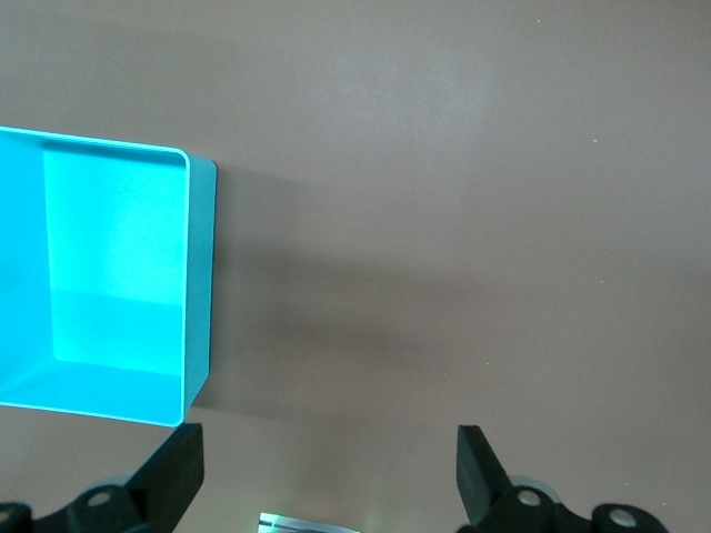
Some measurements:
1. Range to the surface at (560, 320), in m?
~0.562 m
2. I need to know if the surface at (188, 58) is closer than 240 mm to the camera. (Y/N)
N
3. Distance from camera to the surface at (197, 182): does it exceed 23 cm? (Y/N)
Y
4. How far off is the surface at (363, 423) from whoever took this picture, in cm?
~61.1 cm
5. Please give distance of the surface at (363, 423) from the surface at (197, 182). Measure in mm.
~390 mm
